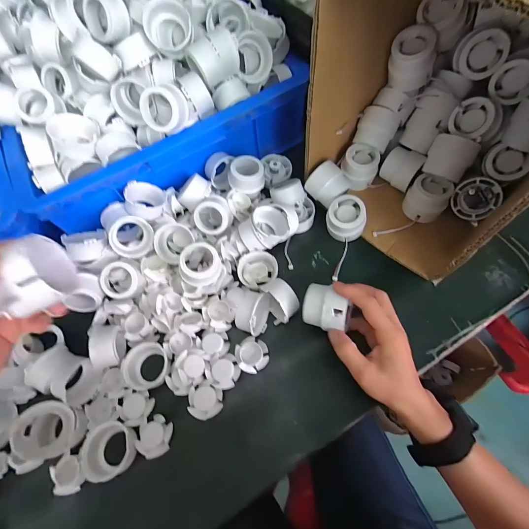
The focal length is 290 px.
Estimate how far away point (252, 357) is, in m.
0.356
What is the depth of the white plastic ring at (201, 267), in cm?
37.2
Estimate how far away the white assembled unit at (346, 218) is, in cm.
40.6
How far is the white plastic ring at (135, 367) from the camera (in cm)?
36.7
